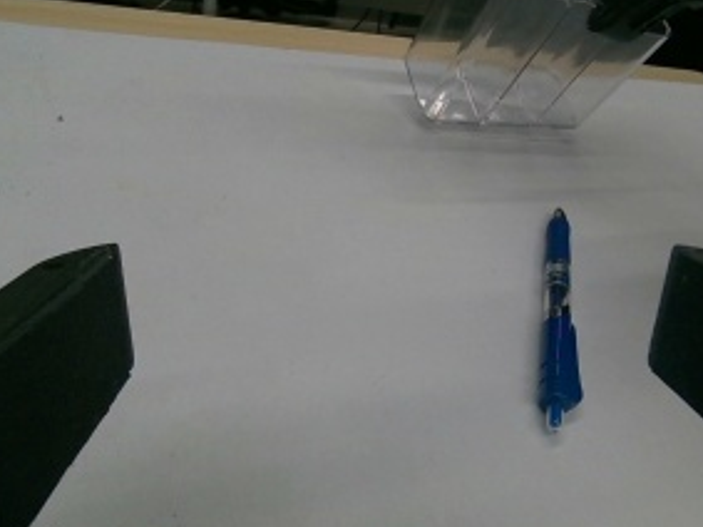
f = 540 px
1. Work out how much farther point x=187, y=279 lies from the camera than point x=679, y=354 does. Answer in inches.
roughly 4.8 inches
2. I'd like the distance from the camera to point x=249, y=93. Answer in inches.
roughly 13.0 inches
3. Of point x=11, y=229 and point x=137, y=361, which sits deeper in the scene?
point x=11, y=229
